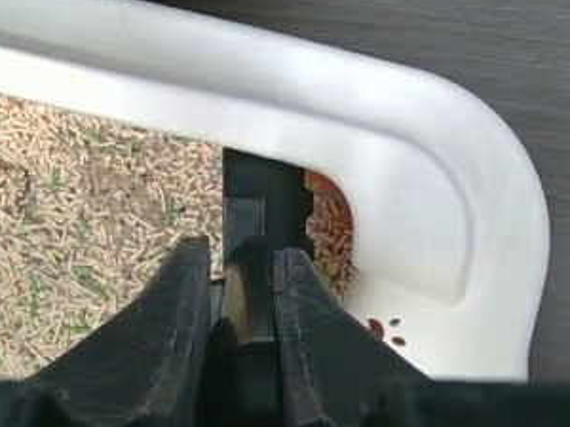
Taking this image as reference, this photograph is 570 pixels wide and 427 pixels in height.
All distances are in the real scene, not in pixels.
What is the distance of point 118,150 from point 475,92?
0.163m

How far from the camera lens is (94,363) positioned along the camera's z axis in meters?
0.085

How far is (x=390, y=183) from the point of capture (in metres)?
0.204

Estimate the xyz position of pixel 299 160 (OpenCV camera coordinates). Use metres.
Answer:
(0.004, -0.015, 0.205)

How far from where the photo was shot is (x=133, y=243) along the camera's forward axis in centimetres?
34.1

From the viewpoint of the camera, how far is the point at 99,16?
9.26 inches

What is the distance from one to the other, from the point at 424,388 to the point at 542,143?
0.988 feet

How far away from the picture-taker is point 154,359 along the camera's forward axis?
0.287 feet

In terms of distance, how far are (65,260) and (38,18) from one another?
142 mm

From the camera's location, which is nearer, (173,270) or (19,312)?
(173,270)

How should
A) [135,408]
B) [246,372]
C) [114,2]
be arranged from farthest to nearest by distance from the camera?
[114,2] > [246,372] > [135,408]

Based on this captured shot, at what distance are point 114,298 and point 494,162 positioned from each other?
198 mm

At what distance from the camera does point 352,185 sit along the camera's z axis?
205mm

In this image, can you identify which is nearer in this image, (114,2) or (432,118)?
(432,118)

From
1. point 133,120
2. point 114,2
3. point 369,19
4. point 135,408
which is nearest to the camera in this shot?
point 135,408

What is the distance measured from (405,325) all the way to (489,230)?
0.037 meters

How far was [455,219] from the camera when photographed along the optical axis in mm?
208

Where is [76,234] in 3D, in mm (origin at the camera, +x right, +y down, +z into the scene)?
(-98, 10, 347)

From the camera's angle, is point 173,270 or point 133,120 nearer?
point 173,270

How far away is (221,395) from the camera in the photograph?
0.107 meters

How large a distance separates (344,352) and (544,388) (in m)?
0.057

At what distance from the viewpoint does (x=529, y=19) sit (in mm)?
317

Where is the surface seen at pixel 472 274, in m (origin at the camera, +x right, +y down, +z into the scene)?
(0.053, 0.017, 0.214)
